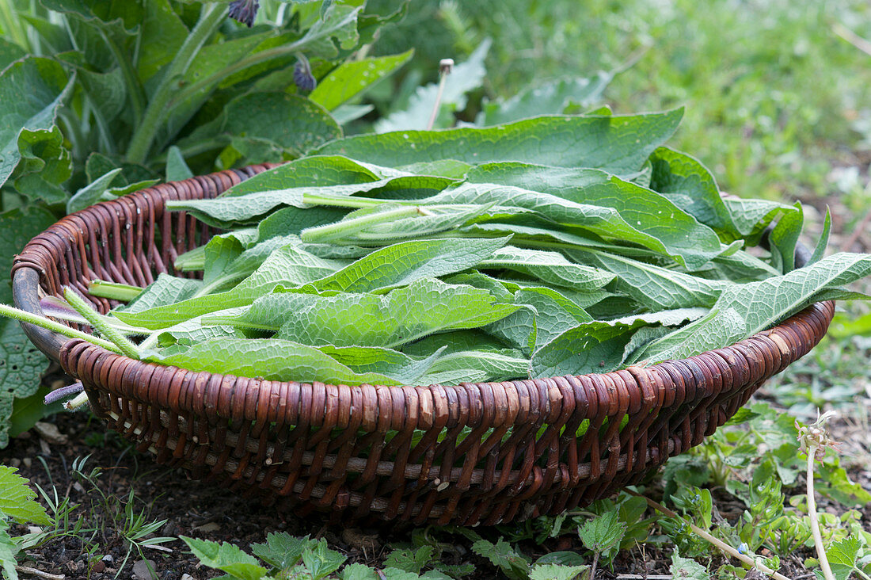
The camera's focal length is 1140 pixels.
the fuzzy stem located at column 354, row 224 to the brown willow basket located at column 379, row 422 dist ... 157 mm.
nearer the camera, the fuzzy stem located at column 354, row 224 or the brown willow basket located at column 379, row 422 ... The brown willow basket.
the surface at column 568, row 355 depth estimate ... 615 mm.
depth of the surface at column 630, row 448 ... 585 mm.
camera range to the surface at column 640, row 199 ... 685 mm.
